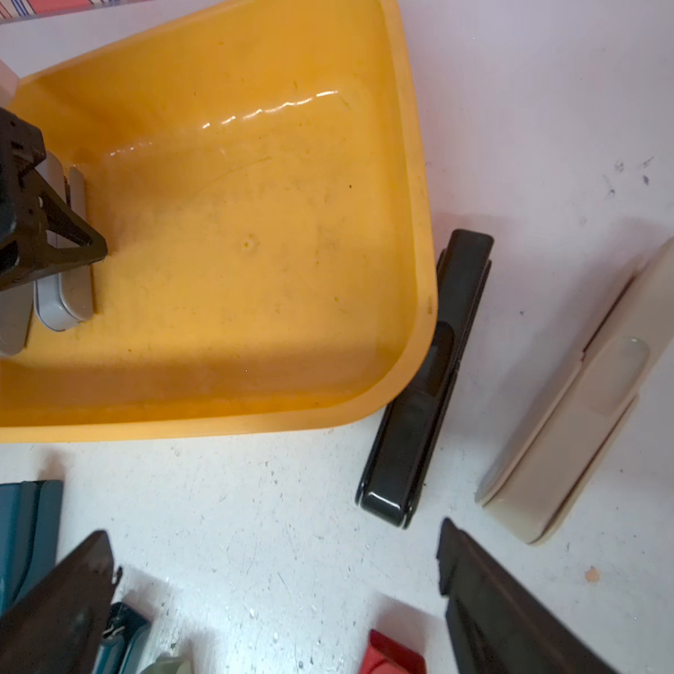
Am I supposed to move up or down in my camera frame to point at the storage box @ 418,233?
a: down b: up
b

How far is it from the fingertips to the beige pliers @ 595,391?
a: 15.5 centimetres b: 32.5 centimetres
a

What lateral offset do the fingertips have to make up to be aligned with the storage box @ 418,233?
a: left by 5.6 centimetres b: right by 5.6 centimetres
b

Compute the distance along the gripper's forward axis from the finger tips to the storage box @ 418,233.
a: 47.7 centimetres b: 21.9 centimetres c: 10.1 centimetres d: 103.7 centimetres
c

